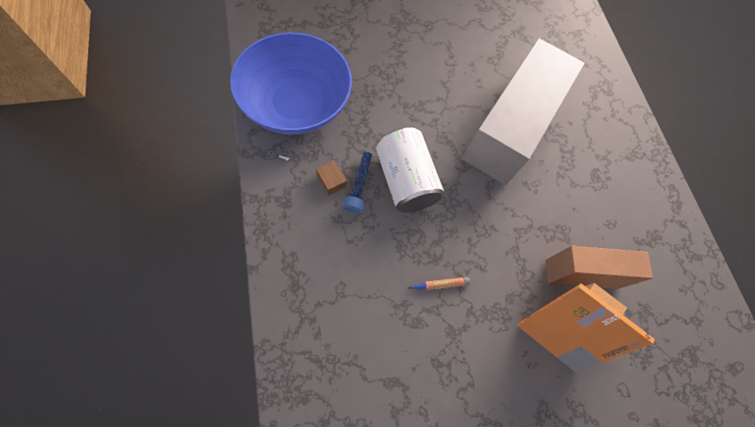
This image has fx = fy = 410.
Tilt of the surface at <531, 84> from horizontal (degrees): 0 deg
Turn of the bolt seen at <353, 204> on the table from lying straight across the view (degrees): 77 deg
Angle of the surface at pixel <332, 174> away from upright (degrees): 90 deg
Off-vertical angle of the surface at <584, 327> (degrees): 17 deg
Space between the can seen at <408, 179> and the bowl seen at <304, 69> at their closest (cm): 7.6 cm
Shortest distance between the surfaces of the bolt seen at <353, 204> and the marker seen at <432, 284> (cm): 13.0 cm
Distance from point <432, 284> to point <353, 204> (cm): 16.2 cm
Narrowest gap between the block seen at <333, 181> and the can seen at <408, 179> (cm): 5.8 cm
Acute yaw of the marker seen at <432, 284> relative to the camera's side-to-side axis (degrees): 7 deg
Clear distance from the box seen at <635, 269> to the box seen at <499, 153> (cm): 13.2 cm
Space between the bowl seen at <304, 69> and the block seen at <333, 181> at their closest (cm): 5.4 cm
